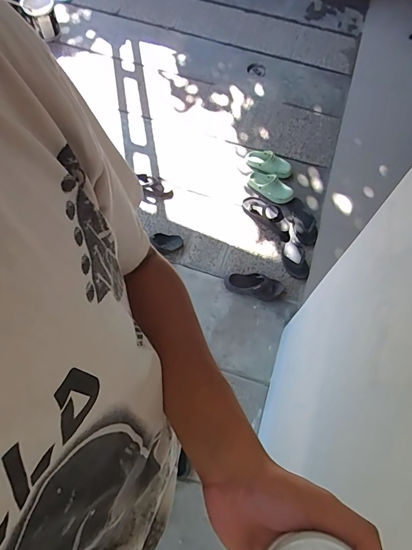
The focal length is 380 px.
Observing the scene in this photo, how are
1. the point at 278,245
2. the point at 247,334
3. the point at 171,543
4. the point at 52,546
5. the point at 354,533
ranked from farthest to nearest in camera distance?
the point at 278,245, the point at 247,334, the point at 171,543, the point at 354,533, the point at 52,546

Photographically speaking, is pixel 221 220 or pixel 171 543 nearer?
pixel 171 543

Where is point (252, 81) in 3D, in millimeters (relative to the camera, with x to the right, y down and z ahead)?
(290, -1196, 2323)

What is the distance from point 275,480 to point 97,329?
17.6 cm

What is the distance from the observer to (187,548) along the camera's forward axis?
1.294 meters

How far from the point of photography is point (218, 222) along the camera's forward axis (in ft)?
6.195

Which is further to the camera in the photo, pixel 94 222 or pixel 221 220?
pixel 221 220

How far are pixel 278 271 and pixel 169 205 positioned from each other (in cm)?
63.8

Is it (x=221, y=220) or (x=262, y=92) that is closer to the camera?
(x=221, y=220)

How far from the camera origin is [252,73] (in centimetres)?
239.9

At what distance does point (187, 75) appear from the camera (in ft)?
7.730

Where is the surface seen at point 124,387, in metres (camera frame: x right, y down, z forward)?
(-0.060, 0.082, 0.274)

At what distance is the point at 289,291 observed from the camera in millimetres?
1726

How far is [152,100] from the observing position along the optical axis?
222.5 centimetres

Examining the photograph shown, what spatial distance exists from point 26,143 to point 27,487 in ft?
0.608

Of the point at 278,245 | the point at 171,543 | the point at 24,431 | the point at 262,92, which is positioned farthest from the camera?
the point at 262,92

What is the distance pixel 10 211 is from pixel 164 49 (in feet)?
8.632

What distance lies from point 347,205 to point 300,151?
0.447m

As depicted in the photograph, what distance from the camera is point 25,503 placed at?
20.4 centimetres

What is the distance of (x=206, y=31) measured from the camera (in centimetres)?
243.9

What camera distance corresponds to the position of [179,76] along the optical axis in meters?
2.323

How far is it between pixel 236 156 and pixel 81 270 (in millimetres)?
1965

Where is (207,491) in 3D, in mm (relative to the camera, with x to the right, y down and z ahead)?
(1, 174, 303)
